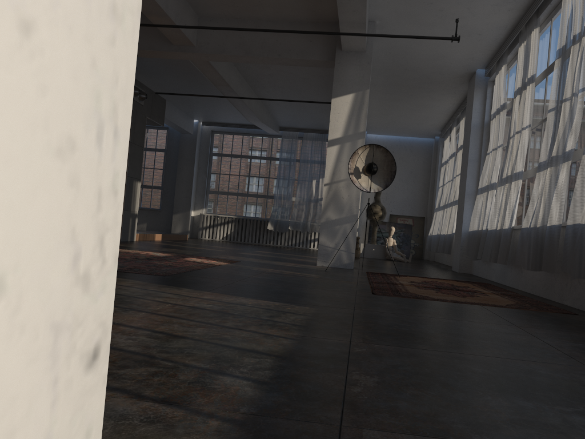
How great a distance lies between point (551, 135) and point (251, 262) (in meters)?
4.32

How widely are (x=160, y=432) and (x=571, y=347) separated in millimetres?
2403

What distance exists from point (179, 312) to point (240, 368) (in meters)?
1.10

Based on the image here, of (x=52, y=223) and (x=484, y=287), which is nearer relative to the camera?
(x=52, y=223)

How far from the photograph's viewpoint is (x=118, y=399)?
4.54 feet

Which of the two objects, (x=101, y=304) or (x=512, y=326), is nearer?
(x=101, y=304)

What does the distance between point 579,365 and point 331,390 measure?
1382 mm

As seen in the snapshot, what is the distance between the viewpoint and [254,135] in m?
17.3

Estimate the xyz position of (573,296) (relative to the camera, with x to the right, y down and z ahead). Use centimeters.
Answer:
(261, 67, 509)

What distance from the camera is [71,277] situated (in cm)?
33

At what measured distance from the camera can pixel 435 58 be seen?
9.43m

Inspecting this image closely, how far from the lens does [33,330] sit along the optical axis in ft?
0.97

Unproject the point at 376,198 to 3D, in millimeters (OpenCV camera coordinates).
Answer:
(1707, -884, 13773)

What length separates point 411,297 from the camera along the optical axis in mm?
4621

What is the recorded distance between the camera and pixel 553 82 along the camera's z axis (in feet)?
19.9

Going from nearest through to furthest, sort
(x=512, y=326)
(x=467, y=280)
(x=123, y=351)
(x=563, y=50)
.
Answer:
1. (x=123, y=351)
2. (x=512, y=326)
3. (x=563, y=50)
4. (x=467, y=280)

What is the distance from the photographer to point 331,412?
1430mm

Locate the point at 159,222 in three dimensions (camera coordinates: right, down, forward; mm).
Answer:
(-5367, -275, 17588)

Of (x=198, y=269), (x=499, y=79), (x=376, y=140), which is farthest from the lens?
(x=376, y=140)

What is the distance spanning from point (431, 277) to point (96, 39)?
25.2 ft

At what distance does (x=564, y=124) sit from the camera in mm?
5573

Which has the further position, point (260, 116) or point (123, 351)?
point (260, 116)

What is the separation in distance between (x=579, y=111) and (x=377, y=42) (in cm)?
451
